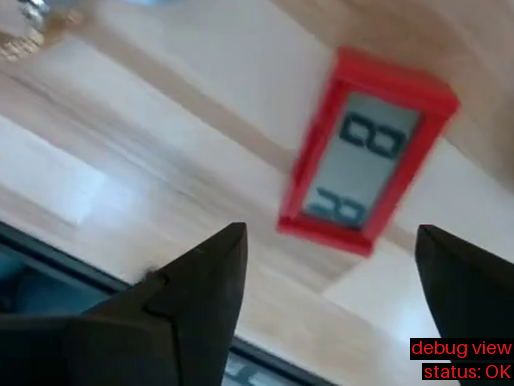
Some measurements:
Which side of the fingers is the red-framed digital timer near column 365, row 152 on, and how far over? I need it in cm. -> Right 1.0 centimetres.
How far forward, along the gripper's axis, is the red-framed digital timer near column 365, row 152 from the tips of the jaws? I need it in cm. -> 1.3 centimetres.
